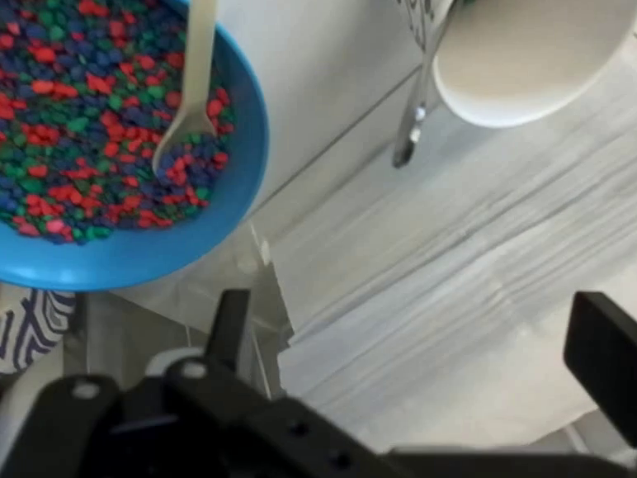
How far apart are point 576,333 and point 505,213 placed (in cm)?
15.8

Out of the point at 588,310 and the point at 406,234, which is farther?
the point at 406,234

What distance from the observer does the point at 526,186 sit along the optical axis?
0.31 meters

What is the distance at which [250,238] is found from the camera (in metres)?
0.43

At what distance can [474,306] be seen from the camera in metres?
0.28

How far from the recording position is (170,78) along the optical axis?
292 millimetres

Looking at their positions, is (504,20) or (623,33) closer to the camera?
(623,33)

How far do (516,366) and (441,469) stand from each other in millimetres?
195

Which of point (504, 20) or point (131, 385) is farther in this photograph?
point (131, 385)

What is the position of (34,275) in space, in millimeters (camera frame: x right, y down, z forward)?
(-151, 19, 315)

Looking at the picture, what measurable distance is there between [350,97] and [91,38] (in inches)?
6.22

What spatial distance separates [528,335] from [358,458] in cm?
19.9

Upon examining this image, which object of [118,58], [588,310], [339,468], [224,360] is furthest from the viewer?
[118,58]

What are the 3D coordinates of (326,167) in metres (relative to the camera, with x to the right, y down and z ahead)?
(0.005, -0.047, 0.399)

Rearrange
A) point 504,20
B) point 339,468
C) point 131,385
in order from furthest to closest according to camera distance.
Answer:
point 131,385
point 504,20
point 339,468

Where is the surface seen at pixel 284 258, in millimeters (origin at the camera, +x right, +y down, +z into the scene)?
(-24, 14, 411)

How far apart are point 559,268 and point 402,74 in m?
0.16

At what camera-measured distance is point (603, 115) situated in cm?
30.1

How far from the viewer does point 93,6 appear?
0.823ft

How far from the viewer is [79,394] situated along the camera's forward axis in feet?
0.34

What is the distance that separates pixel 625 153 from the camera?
0.28m

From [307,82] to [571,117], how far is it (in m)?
0.14

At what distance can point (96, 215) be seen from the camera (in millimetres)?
337
